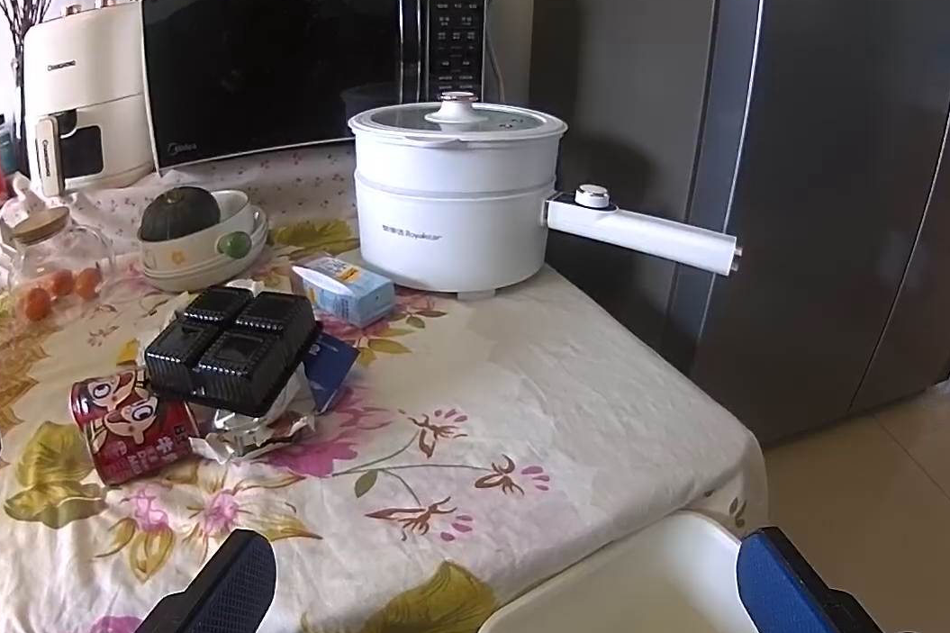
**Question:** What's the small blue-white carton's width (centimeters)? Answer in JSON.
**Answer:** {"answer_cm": 6}

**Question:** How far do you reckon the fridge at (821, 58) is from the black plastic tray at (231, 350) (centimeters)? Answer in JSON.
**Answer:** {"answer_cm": 61}

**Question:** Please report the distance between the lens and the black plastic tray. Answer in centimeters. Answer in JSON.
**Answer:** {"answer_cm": 35}

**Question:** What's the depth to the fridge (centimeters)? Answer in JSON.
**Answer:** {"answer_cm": 44}

